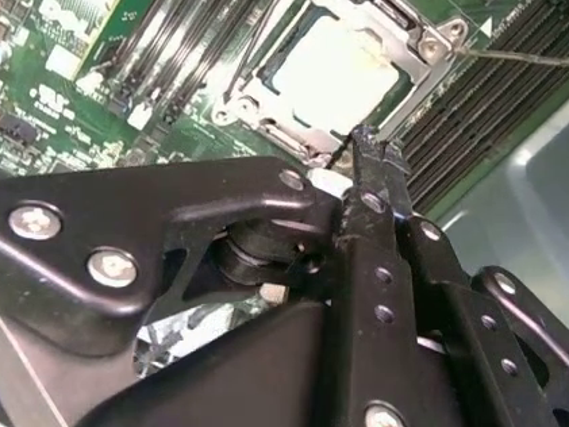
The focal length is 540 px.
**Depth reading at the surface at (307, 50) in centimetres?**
Approximately 21.9 centimeters.

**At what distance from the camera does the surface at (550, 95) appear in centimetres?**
Approximately 22.9 centimeters.

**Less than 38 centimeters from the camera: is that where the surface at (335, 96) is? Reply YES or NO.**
YES.

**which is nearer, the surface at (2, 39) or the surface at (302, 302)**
The surface at (302, 302).

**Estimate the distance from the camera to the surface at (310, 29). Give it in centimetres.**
Approximately 21.5 centimeters.

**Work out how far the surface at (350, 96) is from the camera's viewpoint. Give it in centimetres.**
Approximately 22.9 centimeters.

